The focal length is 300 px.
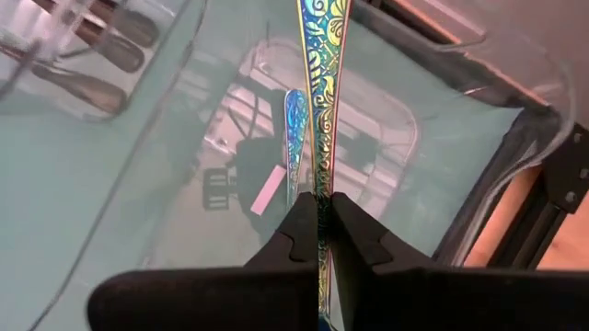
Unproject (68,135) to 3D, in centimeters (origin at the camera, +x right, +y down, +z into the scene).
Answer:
(-15.9, -2.2, 21.0)

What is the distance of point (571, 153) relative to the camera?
9.04 inches

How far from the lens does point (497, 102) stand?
235 mm

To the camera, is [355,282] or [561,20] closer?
[355,282]

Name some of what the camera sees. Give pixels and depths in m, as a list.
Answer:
- iridescent fork handle (322, 55): 0.092 m

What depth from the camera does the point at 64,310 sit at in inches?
8.34

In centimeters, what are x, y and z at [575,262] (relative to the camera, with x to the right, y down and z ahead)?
(22.3, 7.6, 23.5)

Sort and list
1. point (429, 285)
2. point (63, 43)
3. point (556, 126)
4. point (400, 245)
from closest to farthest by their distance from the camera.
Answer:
1. point (429, 285)
2. point (400, 245)
3. point (63, 43)
4. point (556, 126)

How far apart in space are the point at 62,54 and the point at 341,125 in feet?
0.676

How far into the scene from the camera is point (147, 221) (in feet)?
0.712

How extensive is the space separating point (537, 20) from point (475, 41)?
63 mm

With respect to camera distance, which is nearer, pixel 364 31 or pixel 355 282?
pixel 355 282

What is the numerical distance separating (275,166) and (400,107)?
10.9 cm

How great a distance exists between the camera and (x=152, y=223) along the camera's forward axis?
0.217 metres

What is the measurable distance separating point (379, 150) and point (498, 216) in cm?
10.4

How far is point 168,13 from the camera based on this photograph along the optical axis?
21.4 cm

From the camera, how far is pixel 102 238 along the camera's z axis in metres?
0.214

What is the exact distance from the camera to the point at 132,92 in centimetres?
21.4
